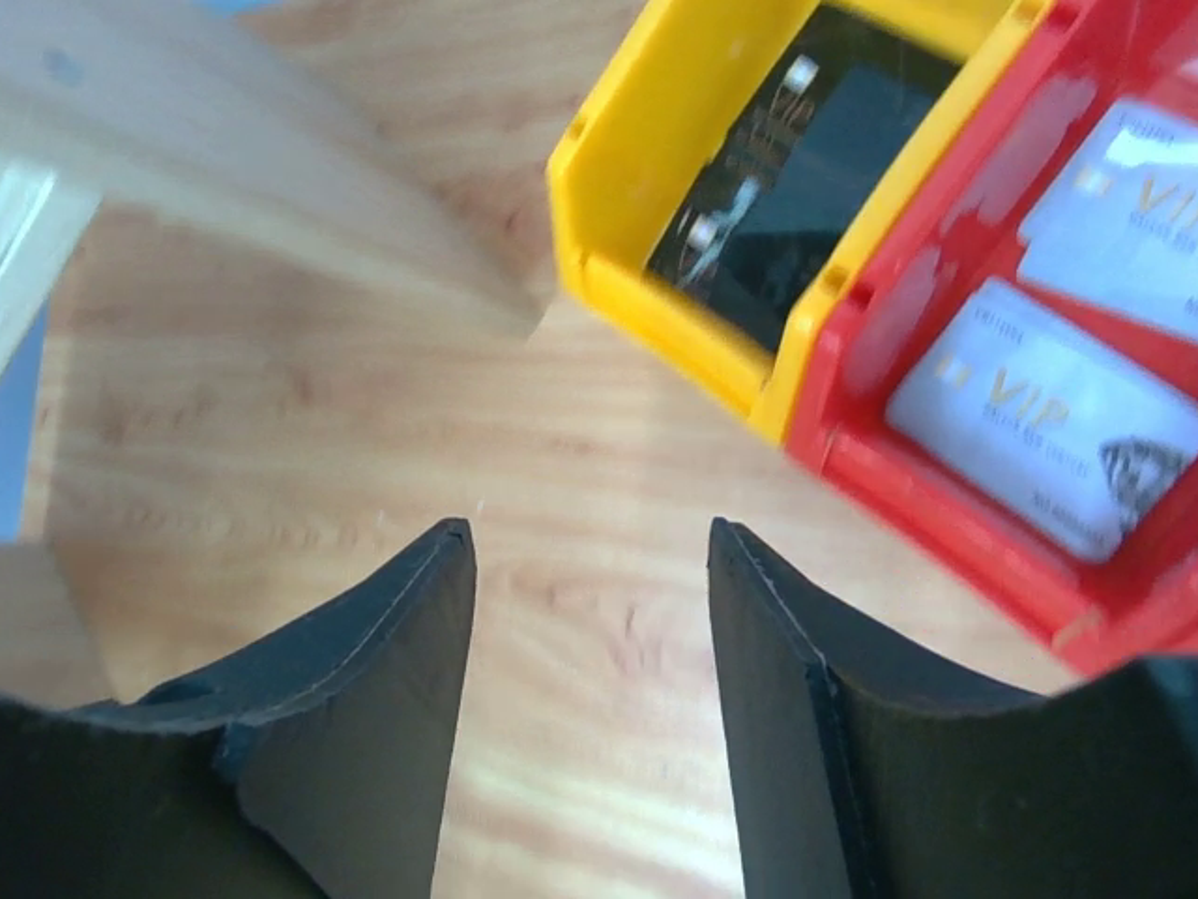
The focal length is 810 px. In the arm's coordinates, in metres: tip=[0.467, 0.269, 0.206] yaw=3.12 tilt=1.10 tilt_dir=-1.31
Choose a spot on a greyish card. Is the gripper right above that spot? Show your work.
Greyish card: pixel (1036, 411)
Spot straight below the gripper: (811, 552)
Offset right in the image ≈ 0.081 m
Offset up in the image ≈ 0.047 m
Image right, in the arm's axes = (cos(yaw), sin(yaw)) = (cos(3.12), sin(3.12)) = (-1.000, 0.022)
Image up, in the arm's axes = (-sin(yaw), cos(yaw)) = (-0.022, -1.000)
Move = offset right × image right + offset up × image up = 0.081 × (-1.000, 0.022) + 0.047 × (-0.022, -1.000) = (-0.082, -0.045) m
Goal = tip + move = (0.467, 0.269) + (-0.082, -0.045) = (0.385, 0.224) m
Distance to move = √((-0.082)² + (-0.045)²) = 0.094 m
Lined up (within 0.02 m)? 0.094 ≥ 0.02, so no
